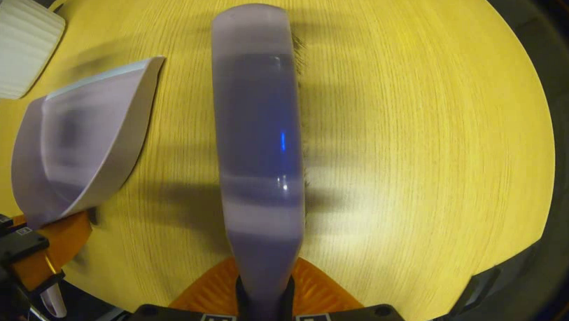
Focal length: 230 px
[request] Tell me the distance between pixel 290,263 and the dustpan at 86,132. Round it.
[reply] 22 cm
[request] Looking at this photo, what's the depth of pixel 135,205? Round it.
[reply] 16 cm
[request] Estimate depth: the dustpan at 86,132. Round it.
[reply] 15 cm
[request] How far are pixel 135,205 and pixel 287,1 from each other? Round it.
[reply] 25 cm
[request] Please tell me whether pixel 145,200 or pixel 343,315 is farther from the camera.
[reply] Pixel 145,200
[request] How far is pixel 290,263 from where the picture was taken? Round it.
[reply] 10 cm
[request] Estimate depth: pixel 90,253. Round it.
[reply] 16 cm
